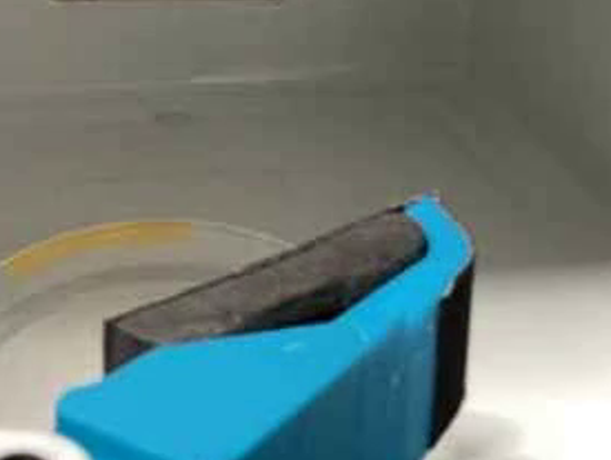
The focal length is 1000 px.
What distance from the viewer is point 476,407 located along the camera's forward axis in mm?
254

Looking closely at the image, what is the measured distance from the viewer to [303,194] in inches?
14.26

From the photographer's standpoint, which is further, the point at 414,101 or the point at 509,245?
the point at 414,101

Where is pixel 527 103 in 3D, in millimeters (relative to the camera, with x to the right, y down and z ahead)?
(93, -53, 414)

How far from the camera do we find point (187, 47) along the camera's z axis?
1.468 feet

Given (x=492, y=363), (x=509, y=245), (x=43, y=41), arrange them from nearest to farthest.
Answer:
(x=492, y=363) → (x=509, y=245) → (x=43, y=41)

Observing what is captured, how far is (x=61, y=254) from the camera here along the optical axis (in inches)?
10.77

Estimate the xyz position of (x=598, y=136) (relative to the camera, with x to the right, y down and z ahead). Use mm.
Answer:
(106, -33, 357)

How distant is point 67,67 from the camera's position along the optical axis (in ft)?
1.444

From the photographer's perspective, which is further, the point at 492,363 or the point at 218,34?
the point at 218,34

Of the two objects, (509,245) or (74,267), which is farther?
(509,245)

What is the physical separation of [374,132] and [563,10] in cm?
9.2

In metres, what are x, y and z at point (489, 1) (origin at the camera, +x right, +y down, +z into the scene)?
(0.083, -0.103, 0.439)

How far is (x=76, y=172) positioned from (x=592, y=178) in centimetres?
19.0

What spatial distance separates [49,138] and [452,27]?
0.189 metres

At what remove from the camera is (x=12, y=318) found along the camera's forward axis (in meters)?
0.261

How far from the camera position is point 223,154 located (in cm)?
39.2

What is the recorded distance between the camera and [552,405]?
0.838ft

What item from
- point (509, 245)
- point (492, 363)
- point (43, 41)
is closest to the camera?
point (492, 363)

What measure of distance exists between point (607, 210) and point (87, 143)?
200 mm

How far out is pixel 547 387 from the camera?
262 mm

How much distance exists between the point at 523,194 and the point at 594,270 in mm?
54

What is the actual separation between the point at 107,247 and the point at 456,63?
9.36 inches
